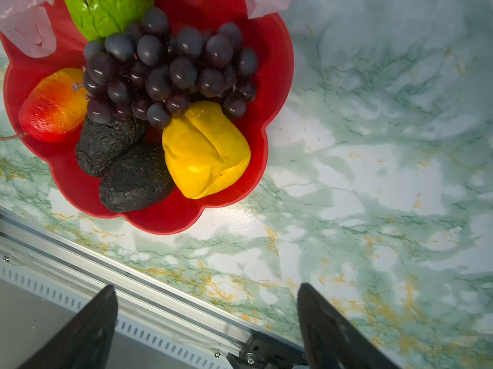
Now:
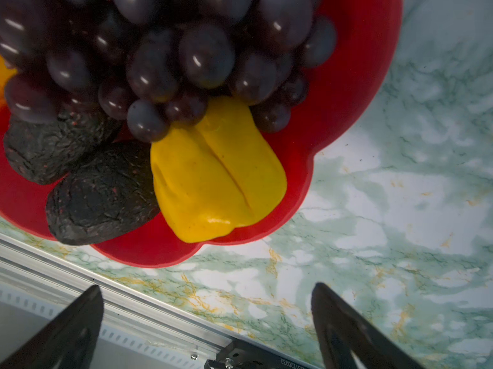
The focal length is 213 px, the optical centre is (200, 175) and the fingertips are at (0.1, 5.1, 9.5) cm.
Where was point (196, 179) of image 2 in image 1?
[187, 143]
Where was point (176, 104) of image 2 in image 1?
[172, 101]
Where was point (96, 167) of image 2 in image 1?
[129, 157]
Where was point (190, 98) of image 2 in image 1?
[179, 97]
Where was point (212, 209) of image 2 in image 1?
[196, 159]
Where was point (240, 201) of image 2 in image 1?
[211, 153]
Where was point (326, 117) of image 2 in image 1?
[268, 104]
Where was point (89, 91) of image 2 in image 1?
[127, 103]
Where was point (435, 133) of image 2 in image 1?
[369, 111]
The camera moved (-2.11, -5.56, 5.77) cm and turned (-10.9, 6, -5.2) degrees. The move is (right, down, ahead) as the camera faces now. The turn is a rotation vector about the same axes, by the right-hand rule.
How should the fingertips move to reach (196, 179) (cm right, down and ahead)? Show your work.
Same point in image 1: (187, 143)
Lens distortion: small
Corrected for the turn = (187, 143) rotated by (10.9, -6, 5.2) degrees = (168, 97)
Disparity in y = 97 − 179 = -82 px
Pixels from centre = 97 − 175 = -78 px
Depth = (focal length × move down − pixels from centre × move ahead) / disparity = (213 × (-5.56) − (-78) × 5.77) / (-82) = (-1184.28 − (-450.06)) / (-82) = -734.22 / (-82) = 9.0 cm
Right of the camera = (x − centre x) × depth / focal length = (196 − 200) × 9.0 / 213 = -0.2 cm
Down from the camera = (y − centre y) × depth / focal length = (179 − 175) × 9.0 / 213 = 0.2 cm
From the fingertips = (right, down, depth) − fingertips = (-0.2, 0.2, 9.0) − (0.1, 5.1, 9.5) = (-0.3, -4.9, -0.5) cm
Between the fingers? no
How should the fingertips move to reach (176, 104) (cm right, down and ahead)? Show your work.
Same point in image 1: (172, 101)
Lens distortion: small, but non-square pixels can throw off triangulation
Depth by eye ≈ 8.0 cm
Right of the camera ≈ -0.9 cm
Down from the camera ≈ -2.5 cm
From the fingertips = (right, down, depth) − fingertips = (-0.9, -2.5, 8.0) − (0.1, 5.1, 9.5) = (-1.0, -7.6, -1.5) cm
Between the fingers? no
